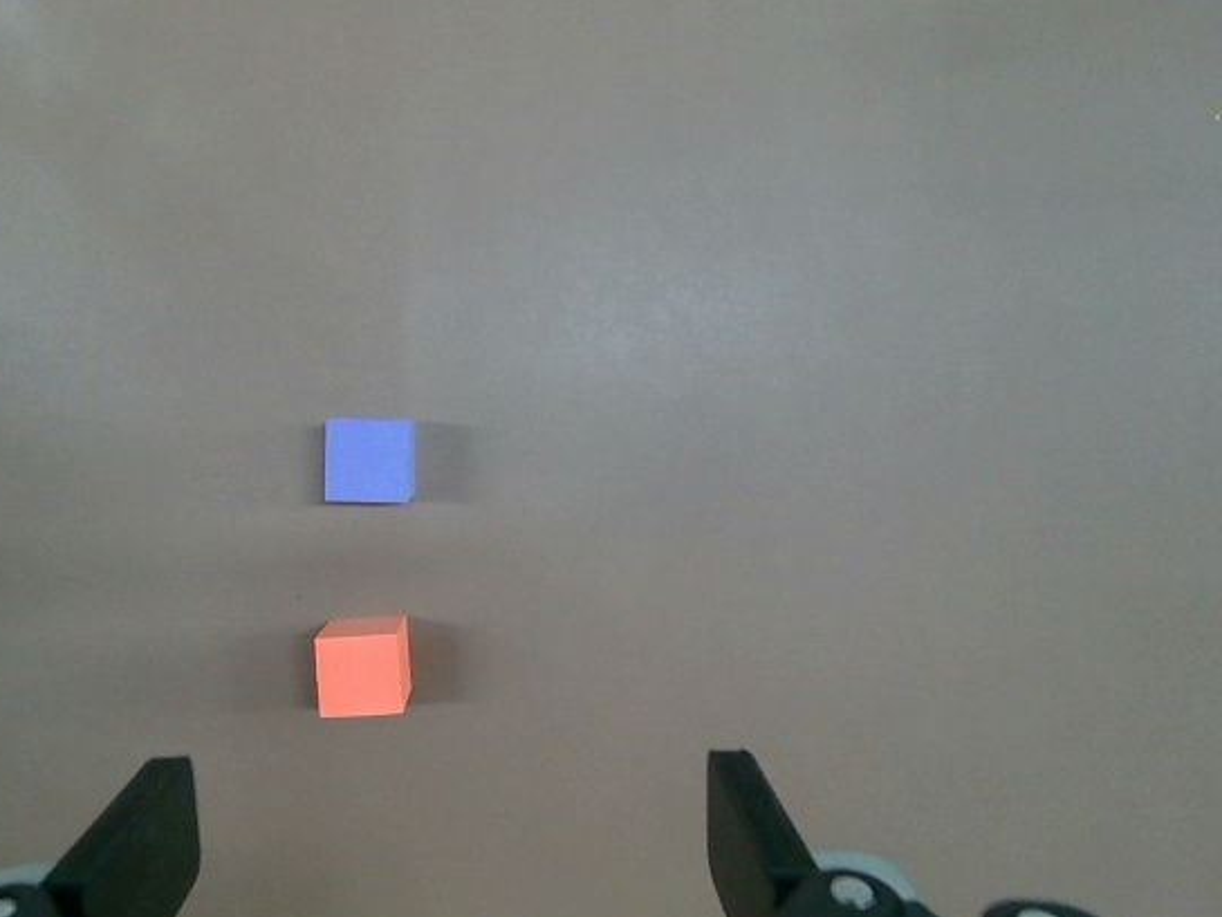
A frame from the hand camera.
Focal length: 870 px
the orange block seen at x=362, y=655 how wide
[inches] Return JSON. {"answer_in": 2.7}
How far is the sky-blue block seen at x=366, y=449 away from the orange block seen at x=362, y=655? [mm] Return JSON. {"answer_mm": 154}
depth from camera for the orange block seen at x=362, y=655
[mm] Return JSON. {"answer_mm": 644}
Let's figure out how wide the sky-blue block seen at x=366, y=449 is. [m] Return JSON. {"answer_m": 0.064}
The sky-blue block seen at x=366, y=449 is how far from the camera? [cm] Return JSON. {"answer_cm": 63.2}
